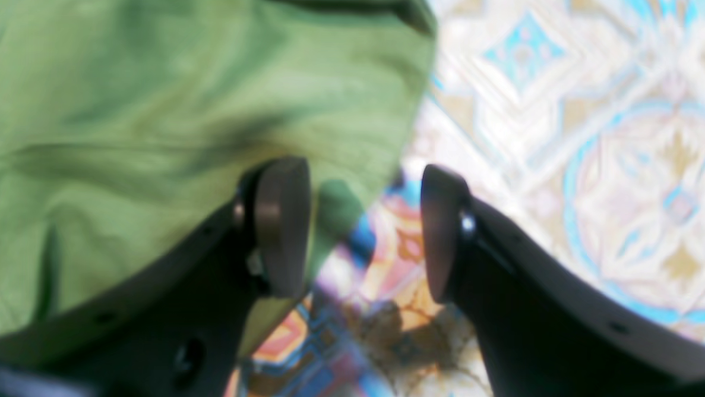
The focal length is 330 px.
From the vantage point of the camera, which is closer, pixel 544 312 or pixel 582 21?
pixel 544 312

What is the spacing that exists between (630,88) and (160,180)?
19.1 centimetres

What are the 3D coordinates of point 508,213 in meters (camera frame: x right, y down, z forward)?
(0.063, 0.006, 0.129)

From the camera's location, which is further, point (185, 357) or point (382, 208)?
point (382, 208)

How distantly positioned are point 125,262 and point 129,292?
0.255 feet

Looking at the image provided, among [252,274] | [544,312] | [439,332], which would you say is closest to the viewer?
[544,312]

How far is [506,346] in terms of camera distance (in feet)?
0.235

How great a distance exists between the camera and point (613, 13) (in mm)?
134

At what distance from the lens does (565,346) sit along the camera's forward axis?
0.055 meters

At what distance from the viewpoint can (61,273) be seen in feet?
0.413

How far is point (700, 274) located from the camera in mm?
116

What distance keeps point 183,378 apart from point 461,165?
11.7 cm

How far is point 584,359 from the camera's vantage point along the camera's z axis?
5.2 centimetres

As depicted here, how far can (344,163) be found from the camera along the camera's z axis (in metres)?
0.139

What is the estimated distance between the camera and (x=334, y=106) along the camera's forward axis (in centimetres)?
14.4

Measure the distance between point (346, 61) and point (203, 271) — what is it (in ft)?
0.367

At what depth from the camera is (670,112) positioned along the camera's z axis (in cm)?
12.5

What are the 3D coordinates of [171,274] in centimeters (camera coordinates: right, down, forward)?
(-3.7, 1.6, 6.6)

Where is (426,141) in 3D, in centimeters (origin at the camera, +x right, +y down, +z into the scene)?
(3.2, -2.4, 13.8)

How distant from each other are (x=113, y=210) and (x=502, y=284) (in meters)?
0.140

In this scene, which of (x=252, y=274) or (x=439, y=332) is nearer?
(x=252, y=274)

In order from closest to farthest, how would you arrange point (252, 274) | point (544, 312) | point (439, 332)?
point (544, 312)
point (252, 274)
point (439, 332)
